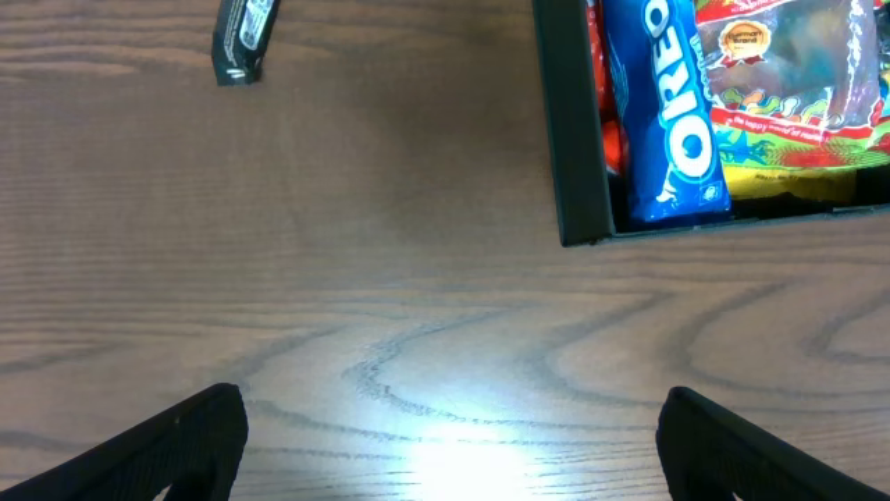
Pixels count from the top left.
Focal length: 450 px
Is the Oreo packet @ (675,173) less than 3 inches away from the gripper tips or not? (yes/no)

No

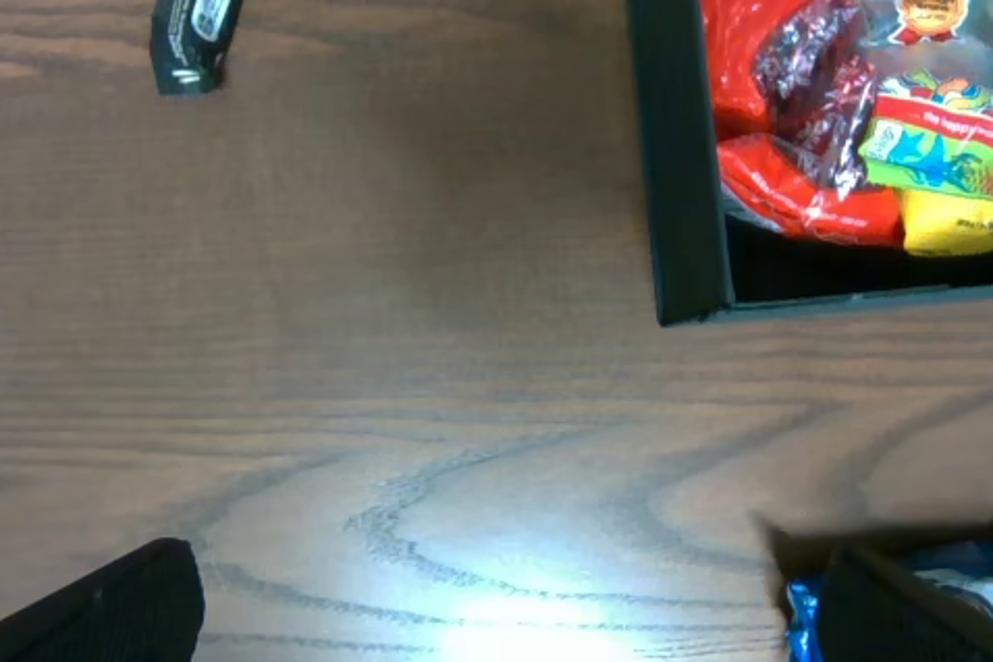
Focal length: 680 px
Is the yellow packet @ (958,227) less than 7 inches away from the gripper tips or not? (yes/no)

No

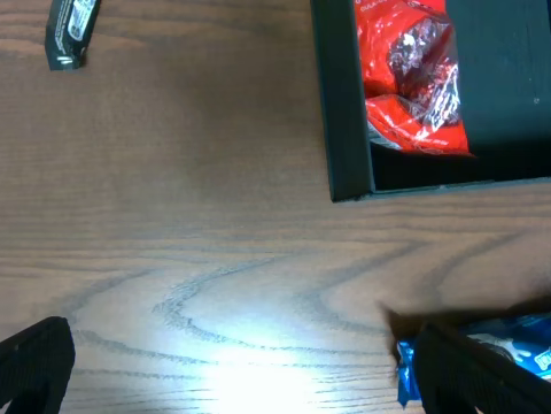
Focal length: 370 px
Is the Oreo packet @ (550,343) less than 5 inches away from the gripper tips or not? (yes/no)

No

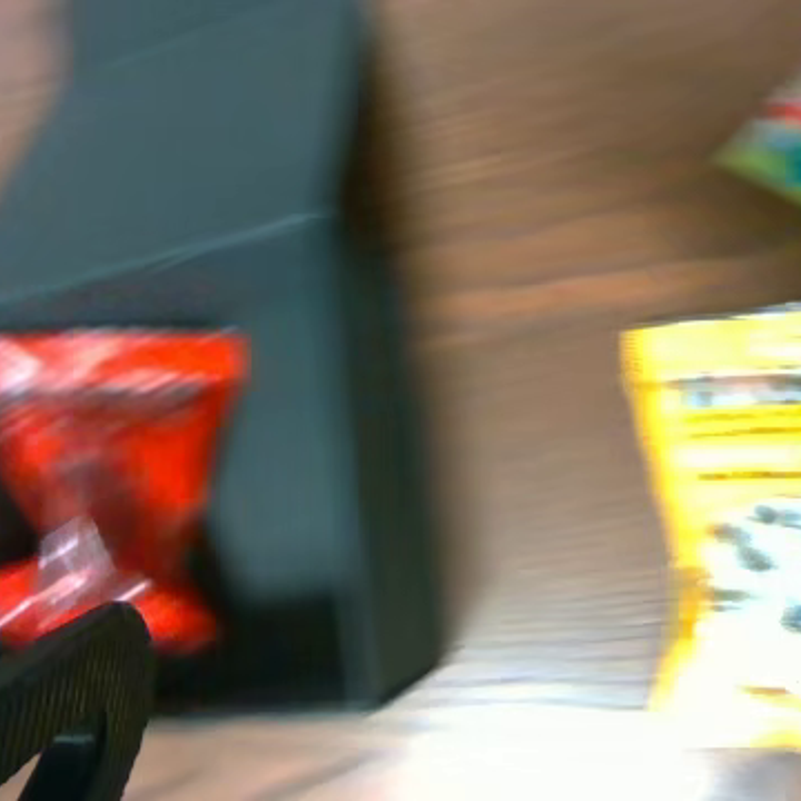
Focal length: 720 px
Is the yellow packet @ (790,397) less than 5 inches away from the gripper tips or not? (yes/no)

No

